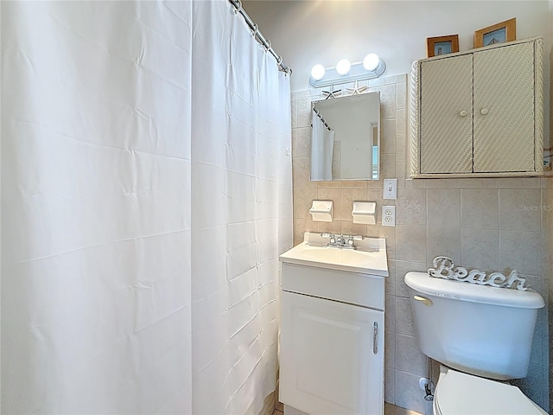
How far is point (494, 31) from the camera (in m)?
1.26
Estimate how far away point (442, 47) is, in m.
1.36
